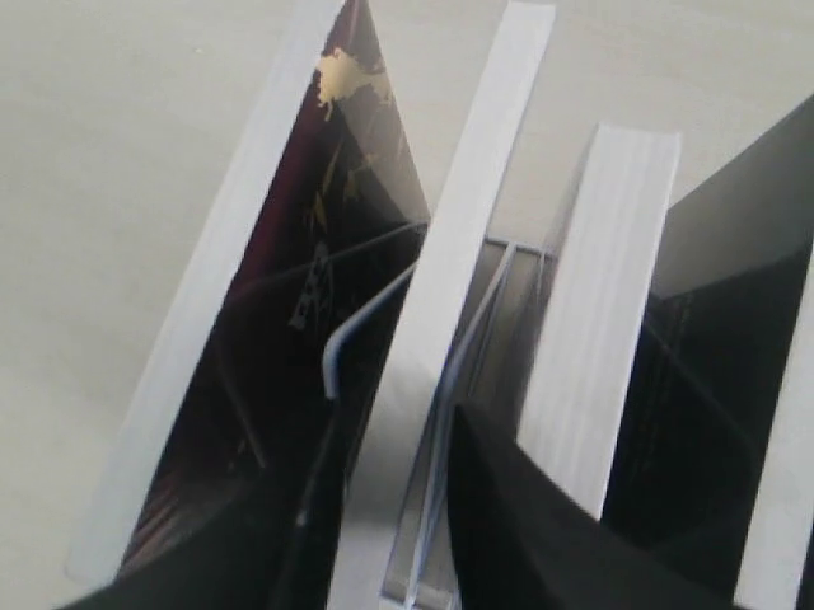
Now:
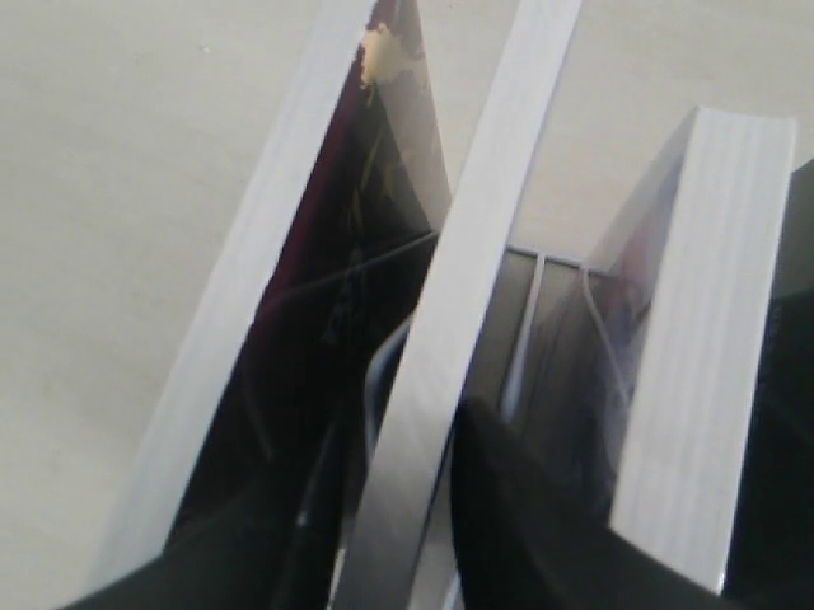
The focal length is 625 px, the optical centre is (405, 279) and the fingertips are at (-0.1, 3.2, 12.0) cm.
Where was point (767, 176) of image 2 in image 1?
[653, 187]
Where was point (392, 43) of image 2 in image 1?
[349, 64]
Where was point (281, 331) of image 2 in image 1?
[250, 317]
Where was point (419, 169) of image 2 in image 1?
[384, 169]
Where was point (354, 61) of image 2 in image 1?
[310, 84]
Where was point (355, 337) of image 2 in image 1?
[322, 322]
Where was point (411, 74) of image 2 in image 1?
[370, 88]
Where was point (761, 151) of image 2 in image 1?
[649, 164]
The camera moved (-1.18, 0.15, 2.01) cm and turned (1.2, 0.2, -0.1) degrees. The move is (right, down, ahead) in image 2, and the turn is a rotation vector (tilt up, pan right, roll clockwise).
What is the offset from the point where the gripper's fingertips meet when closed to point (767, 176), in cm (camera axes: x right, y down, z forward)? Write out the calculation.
Match in image 1: (653, 187)
Lens distortion: small
Corrected for the turn = (653, 187) rotated by (-1.2, -0.2, 0.1) degrees = (650, 201)
Parallax in x = 650 − 767 = -117 px
Pixels from centre = 650 − 405 = 245 px
Depth = (focal length × move right − pixels from centre × move ahead) / parallax = (625 × (-1.18) − 245 × 2.01) / (-117) = (-737.5 − 492.45) / (-117) = -1229.95 / (-117) = 10.5 cm
Right of the camera = (x − centre x) × depth / focal length = (767 − 405) × 10.5 / 625 = 6.1 cm
Down from the camera = (y − centre y) × depth / focal length = (176 − 279) × 10.5 / 625 = -1.7 cm
From the fingertips = (right, down, depth) − fingertips = (6.1, -1.7, 10.5) − (-0.1, 3.2, 12.0) = (6.2, -4.9, -1.5) cm
Between the fingers? no
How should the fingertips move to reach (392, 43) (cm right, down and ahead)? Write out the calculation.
Match in image 1: (349, 64)
Lens distortion: small
Corrected for the turn = (349, 64) rotated by (-1.2, -0.2, 0.1) degrees = (348, 78)
Parallax in x = 348 − 392 = -44 px
Pixels from centre = 348 − 405 = -57 px
Depth = (focal length × move right − pixels from centre × move ahead) / parallax = (625 × (-1.18) − (-57) × 2.01) / (-44) = (-737.5 − (-114.57)) / (-44) = -622.93 / (-44) = 14.2 cm
Right of the camera = (x − centre x) × depth / focal length = (392 − 405) × 14.2 / 625 = -0.3 cm
Down from the camera = (y − centre y) × depth / focal length = (43 − 279) × 14.2 / 625 = -5.4 cm
From the fingertips = (right, down, depth) − fingertips = (-0.3, -5.4, 14.2) − (-0.1, 3.2, 12.0) = (-0.2, -8.6, 2.2) cm
Between the fingers? no
